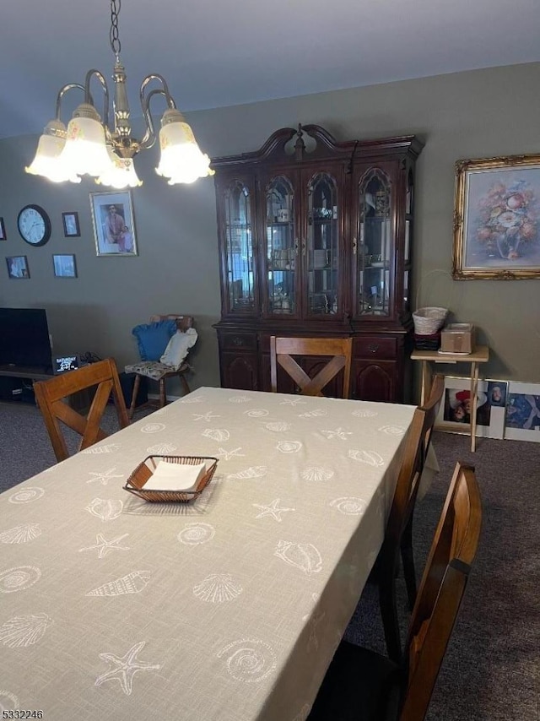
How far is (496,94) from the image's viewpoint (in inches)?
123

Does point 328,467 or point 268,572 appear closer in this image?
point 268,572

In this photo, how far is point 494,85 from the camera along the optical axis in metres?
3.12

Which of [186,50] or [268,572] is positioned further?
[186,50]

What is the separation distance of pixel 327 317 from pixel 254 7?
1.85 m

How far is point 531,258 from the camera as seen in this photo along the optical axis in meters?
3.22

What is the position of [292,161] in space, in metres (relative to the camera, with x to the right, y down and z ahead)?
(0.15, -1.35, 3.34)

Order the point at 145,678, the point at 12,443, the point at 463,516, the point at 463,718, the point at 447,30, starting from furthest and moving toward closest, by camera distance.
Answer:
the point at 12,443
the point at 447,30
the point at 463,718
the point at 463,516
the point at 145,678

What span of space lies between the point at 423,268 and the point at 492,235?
48 centimetres

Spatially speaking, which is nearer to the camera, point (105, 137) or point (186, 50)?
point (105, 137)

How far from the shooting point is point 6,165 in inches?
190

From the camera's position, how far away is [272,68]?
3.24 m

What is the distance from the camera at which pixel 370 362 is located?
3.36m

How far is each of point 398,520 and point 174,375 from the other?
2.95 m

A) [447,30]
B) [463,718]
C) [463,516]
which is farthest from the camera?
[447,30]

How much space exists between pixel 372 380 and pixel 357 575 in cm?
235

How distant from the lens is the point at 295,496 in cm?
128

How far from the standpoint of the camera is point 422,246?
3484mm

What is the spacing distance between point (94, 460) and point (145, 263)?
10.4 ft

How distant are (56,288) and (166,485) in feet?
13.8

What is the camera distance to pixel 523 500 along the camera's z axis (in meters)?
2.61

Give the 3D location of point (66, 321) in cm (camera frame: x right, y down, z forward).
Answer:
(-206, -40, 497)

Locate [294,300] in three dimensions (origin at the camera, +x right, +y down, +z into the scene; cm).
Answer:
(18, -43, 353)
